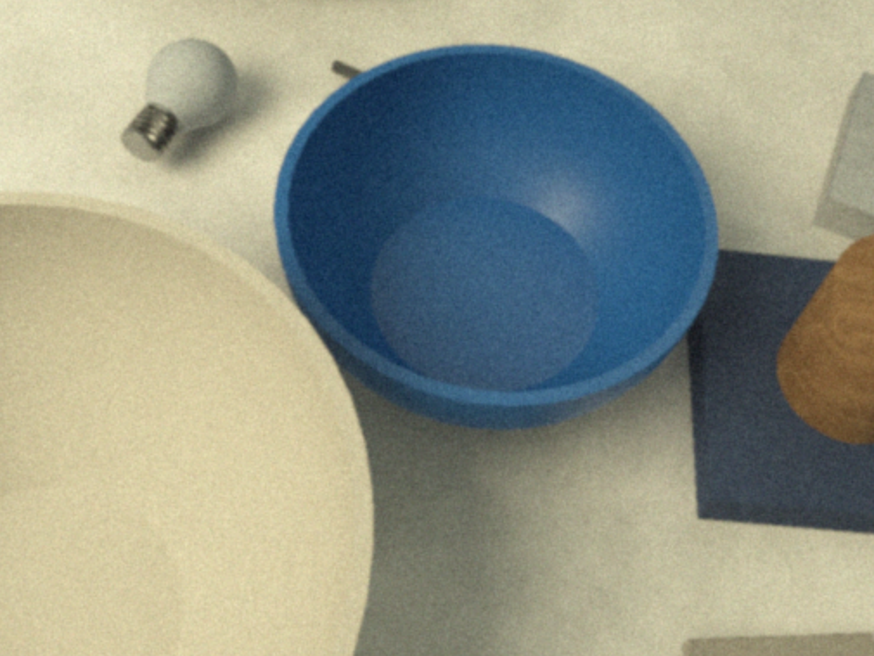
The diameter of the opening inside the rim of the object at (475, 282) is 14 cm.
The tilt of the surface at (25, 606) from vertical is 90°.
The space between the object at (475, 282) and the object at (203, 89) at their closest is 6 cm.
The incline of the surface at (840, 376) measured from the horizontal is 90°.
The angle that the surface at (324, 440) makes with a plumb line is 15°.
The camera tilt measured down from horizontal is 60°.
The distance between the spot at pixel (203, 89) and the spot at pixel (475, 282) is 13 cm.
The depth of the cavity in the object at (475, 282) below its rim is 5 cm.
